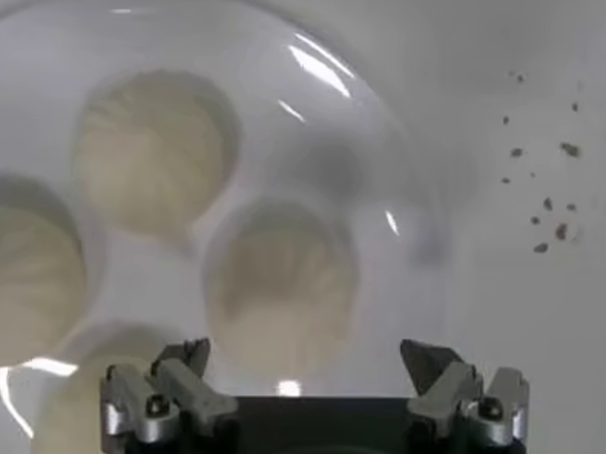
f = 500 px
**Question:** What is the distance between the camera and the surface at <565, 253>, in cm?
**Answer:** 33.9 cm

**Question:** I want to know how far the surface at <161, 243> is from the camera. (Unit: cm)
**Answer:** 28.0 cm

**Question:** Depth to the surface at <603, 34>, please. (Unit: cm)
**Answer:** 35.7 cm

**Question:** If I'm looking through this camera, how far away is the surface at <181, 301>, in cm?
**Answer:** 28.1 cm

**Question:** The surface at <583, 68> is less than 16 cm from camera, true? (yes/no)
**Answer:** No

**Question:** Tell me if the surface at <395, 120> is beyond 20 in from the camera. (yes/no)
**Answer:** No

